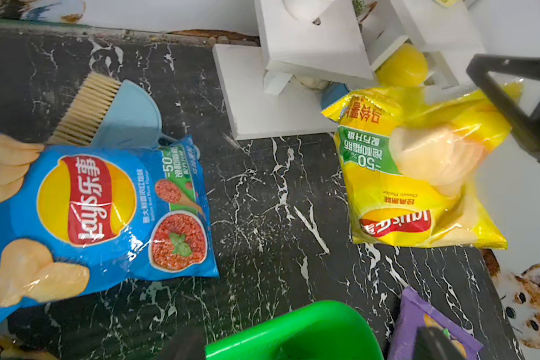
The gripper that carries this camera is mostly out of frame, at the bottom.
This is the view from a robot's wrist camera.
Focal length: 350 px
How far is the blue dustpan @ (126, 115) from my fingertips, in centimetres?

42.3 centimetres.

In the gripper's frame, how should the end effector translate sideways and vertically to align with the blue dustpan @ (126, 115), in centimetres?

In the tool frame, pointing the fingers straight at the blue dustpan @ (126, 115) calls for a shift of 23.2 centimetres left and 7.3 centimetres down.

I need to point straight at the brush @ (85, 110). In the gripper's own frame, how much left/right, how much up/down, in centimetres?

In the gripper frame, pointing the fingers straight at the brush @ (85, 110) calls for a shift of 27.0 centimetres left and 6.0 centimetres down.

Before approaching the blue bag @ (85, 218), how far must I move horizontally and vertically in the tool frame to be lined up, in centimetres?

The alignment correction needed for the blue bag @ (85, 218) in gripper coordinates is 20.1 centimetres left and 10.2 centimetres down.

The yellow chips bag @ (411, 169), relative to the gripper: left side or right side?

Right for the yellow chips bag @ (411, 169).

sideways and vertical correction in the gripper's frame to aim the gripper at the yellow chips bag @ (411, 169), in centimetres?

Move the gripper 8.3 centimetres right and 5.6 centimetres down.

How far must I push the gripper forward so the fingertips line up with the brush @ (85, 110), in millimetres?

327 millimetres along the approach axis.

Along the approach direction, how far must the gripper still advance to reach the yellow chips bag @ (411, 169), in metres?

About 0.189 metres.

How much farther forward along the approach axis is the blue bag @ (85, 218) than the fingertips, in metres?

Looks like 0.187 metres.

